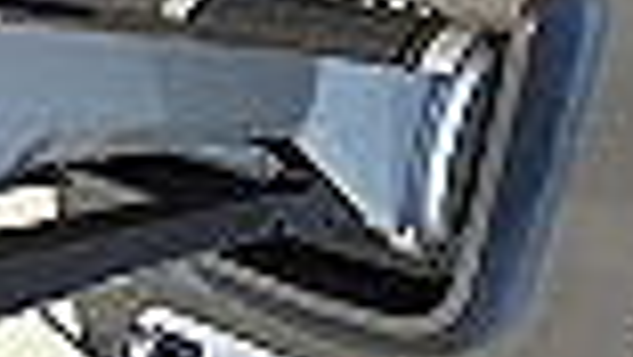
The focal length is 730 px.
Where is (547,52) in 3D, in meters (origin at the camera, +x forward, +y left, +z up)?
(0.353, -0.115, 0.063)

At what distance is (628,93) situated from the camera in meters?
0.356

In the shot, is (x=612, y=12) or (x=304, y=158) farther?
(x=612, y=12)

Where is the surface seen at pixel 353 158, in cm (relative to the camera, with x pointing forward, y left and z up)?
(30.0, -1.5, 0.8)

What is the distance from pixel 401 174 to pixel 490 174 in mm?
57

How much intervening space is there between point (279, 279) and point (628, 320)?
0.194 meters

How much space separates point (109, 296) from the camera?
53.3cm

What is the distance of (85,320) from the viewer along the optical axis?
545 mm

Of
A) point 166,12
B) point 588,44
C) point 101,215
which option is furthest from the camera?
point 166,12

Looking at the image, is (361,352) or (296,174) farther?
(361,352)

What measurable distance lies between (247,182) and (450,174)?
0.318 ft

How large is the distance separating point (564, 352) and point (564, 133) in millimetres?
113

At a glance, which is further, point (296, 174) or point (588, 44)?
point (588, 44)

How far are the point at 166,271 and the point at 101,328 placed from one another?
0.073 metres

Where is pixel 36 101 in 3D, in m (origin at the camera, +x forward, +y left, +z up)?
(0.172, 0.062, 0.018)

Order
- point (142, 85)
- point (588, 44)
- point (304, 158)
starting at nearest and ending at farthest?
point (142, 85) < point (304, 158) < point (588, 44)

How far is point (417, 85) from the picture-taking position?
1.058 feet

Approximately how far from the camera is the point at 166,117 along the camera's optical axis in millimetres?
205

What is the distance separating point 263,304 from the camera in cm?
46.8

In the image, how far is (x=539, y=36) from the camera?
0.351 m

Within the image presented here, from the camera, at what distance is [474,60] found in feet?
1.123

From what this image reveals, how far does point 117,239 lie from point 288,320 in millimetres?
245

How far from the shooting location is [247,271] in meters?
0.444
